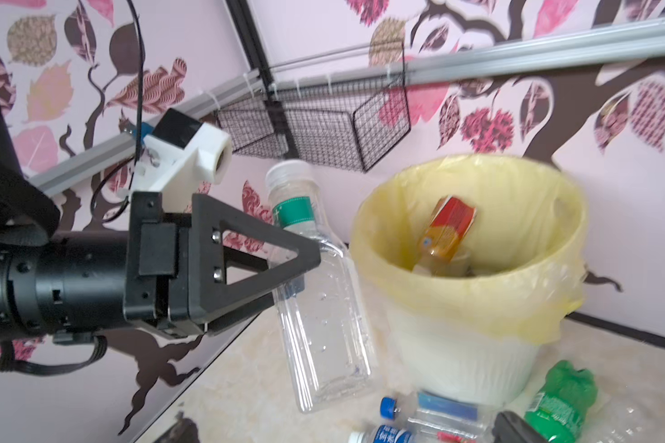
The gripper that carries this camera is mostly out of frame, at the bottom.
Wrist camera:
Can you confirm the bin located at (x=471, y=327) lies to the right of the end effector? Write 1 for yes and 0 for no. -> 1
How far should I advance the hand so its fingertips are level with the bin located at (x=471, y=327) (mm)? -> That'd be 195 mm.
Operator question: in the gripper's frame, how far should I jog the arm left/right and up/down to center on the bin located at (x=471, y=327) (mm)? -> Move the gripper 138 mm to the right and 122 mm down.
